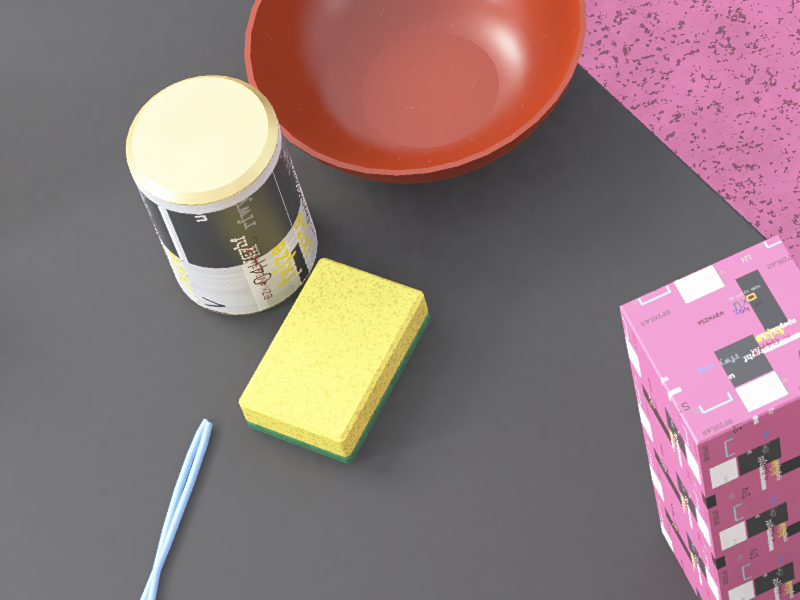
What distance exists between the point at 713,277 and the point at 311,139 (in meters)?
0.342

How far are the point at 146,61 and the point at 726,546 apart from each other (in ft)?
1.578

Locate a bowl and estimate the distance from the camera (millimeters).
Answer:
[412,78], 1530 millimeters

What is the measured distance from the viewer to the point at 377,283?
1.443 metres

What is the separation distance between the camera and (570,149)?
149.6cm

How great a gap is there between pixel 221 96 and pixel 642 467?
26.7 cm

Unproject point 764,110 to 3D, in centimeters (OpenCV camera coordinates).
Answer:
(31.3, -16.3, 253.7)

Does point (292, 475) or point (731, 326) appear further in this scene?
point (292, 475)

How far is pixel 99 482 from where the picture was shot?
1.440 metres

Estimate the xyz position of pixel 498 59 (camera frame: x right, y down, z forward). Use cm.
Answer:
(5.1, -12.4, 152.7)

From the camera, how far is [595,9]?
2.621 metres

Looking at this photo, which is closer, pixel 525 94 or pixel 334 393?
pixel 334 393

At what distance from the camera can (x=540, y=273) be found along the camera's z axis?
1461 mm

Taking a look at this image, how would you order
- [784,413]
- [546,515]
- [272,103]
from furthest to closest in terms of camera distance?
[272,103]
[546,515]
[784,413]

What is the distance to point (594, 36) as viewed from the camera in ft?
8.550

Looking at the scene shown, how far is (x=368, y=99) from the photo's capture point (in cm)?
152.7

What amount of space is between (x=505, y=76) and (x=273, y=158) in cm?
17.6

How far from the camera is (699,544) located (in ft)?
4.192
